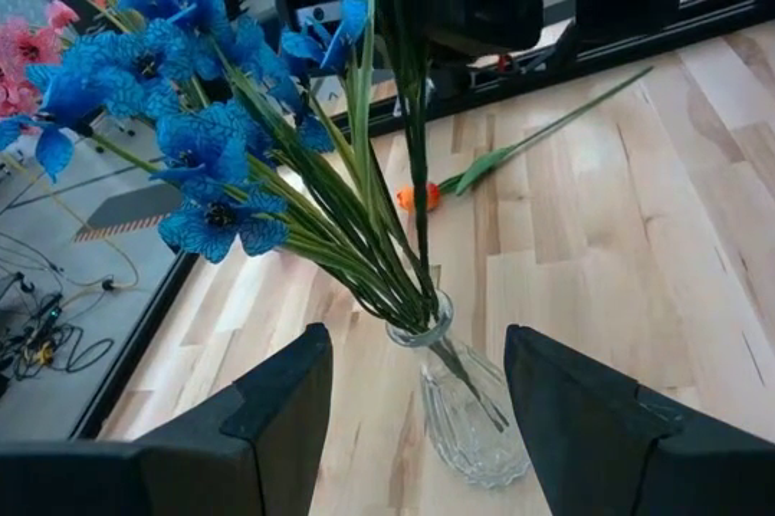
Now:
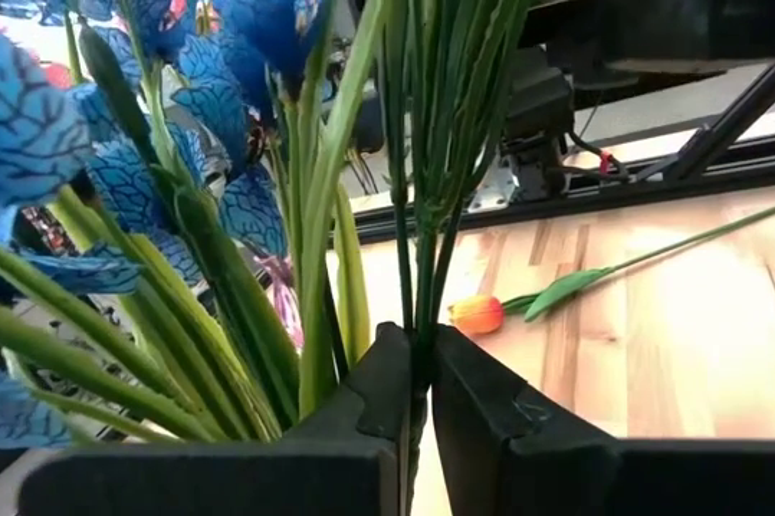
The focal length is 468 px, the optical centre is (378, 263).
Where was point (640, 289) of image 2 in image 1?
[536, 158]
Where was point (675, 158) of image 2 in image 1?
[553, 49]
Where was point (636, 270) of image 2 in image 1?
[532, 144]
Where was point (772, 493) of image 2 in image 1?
on the gripper
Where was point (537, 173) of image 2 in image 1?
[447, 74]
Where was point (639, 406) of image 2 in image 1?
[541, 236]
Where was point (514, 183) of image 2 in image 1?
[429, 85]
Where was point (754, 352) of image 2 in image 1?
[609, 188]
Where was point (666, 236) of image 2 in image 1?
[551, 115]
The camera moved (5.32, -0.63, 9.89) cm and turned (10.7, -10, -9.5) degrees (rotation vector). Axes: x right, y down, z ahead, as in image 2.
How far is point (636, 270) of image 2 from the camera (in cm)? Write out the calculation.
Match in image 1: (532, 144)
Lens distortion: small
With the camera's turn undone = (532, 144) rotated by (-10.7, 10, 9.5) degrees = (635, 263)
Shift in y = 263 - 270 = -7 px, too small to triangulate
Depth ≈ 39.6 cm
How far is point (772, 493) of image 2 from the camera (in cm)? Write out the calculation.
Match in image 1: it moves with the camera, so can't triangulate
Depth ≈ 3.6 cm
